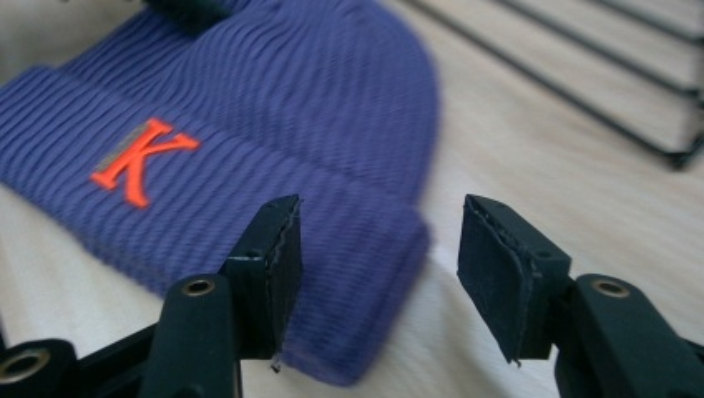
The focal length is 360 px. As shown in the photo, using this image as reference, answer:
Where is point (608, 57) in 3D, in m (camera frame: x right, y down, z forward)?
(0.124, -0.068, 0.173)

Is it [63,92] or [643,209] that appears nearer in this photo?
[643,209]

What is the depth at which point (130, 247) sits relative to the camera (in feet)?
0.453

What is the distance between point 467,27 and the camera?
195mm

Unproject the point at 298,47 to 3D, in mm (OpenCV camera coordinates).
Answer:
(-28, -80, 189)

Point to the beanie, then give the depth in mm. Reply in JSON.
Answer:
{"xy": [274, 106], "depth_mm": 173}

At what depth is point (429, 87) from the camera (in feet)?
0.581

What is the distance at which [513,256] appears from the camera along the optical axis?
0.073 metres

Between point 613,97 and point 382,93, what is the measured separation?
105 millimetres

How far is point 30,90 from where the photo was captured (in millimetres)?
187

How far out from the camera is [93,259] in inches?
6.33

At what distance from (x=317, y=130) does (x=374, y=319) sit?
0.093m

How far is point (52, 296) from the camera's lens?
155 mm

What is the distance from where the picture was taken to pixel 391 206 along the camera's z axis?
0.133 m

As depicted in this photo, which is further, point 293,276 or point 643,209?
point 643,209

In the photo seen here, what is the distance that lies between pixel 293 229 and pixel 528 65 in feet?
0.507

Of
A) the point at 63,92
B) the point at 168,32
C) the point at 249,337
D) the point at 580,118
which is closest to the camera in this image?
the point at 249,337

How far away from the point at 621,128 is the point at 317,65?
14.2 centimetres
